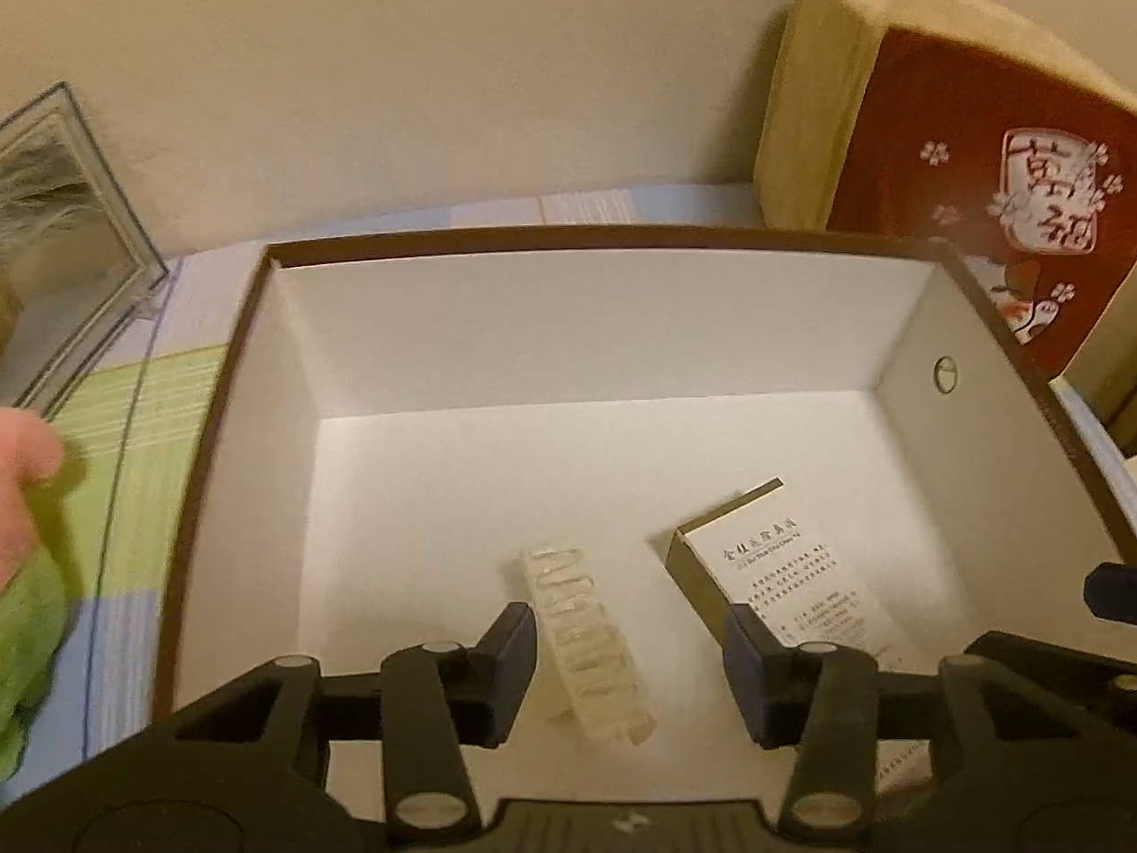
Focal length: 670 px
Query: Measuring sideways from the carton at 781,575, which edge of the frame, right or left, could a ruler reach in the shortest distance?
Result: Right.
Query: To get the open white cardboard box at 965,331 more centred, should the arm rotate the camera a bit left?
Result: No.
